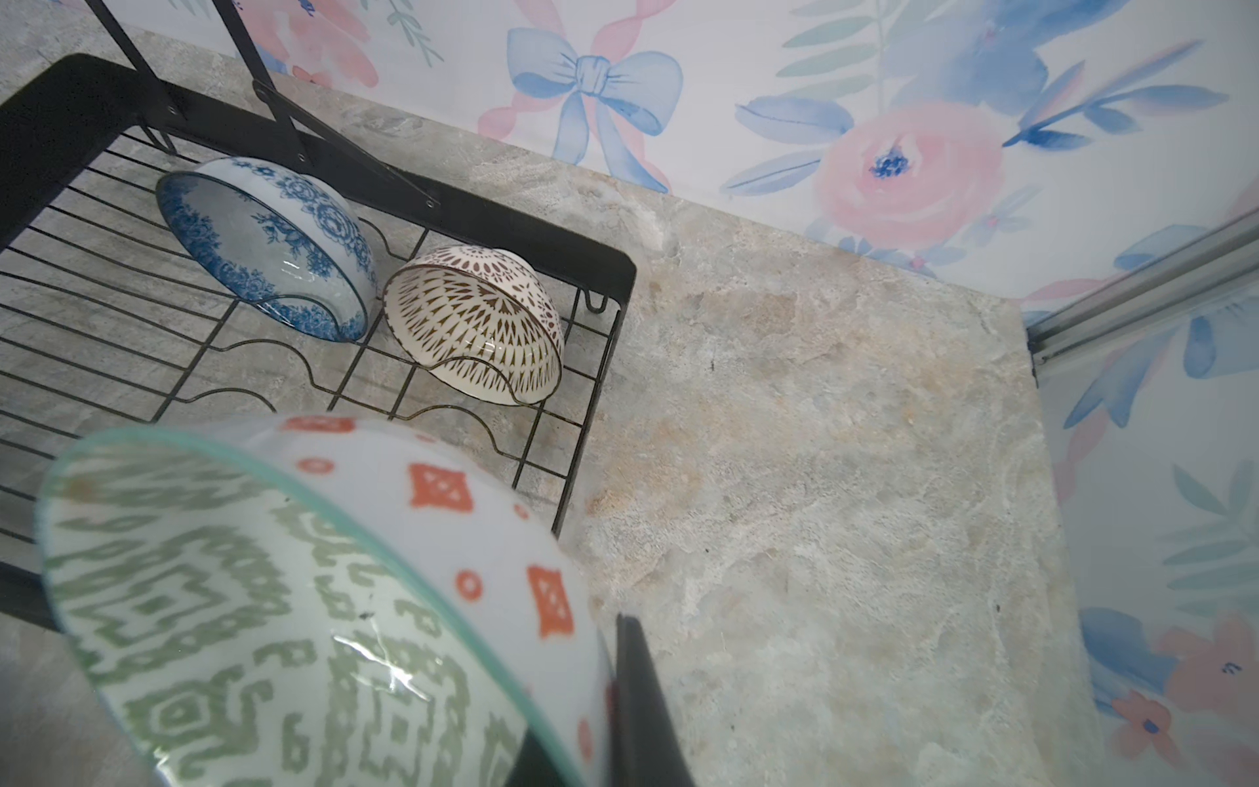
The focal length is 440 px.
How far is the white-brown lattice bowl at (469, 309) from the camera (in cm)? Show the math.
True size ≈ 11.4 cm
Edges: (433, 250), (523, 403)
Size in the image = √((523 − 433)² + (403 − 250)²) = 178 px
Depth = focal length × true size ÷ size in the image = 440 × 11.4 ÷ 178 = 28.2 cm
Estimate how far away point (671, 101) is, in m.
0.36
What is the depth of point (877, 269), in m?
0.43
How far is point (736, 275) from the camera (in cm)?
40.1
